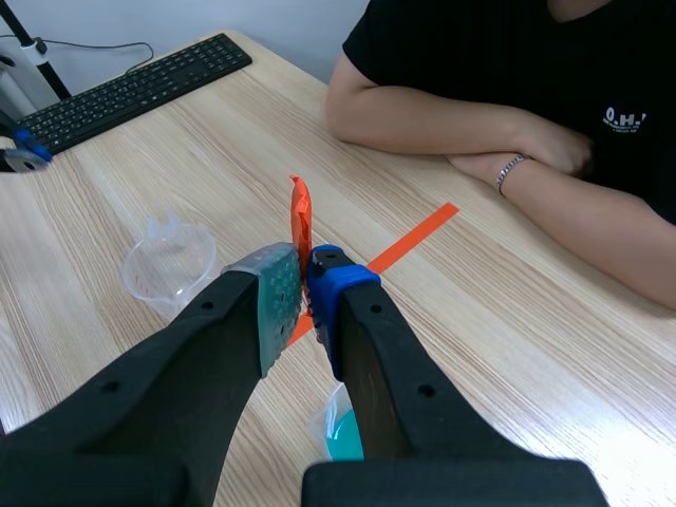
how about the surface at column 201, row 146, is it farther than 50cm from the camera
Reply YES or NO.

YES

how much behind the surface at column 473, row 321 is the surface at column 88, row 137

23.6cm

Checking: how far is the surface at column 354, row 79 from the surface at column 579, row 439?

47.3cm

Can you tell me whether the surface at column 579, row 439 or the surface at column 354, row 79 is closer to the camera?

The surface at column 579, row 439

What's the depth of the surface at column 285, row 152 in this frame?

61.9cm

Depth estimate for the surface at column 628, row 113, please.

44.2cm

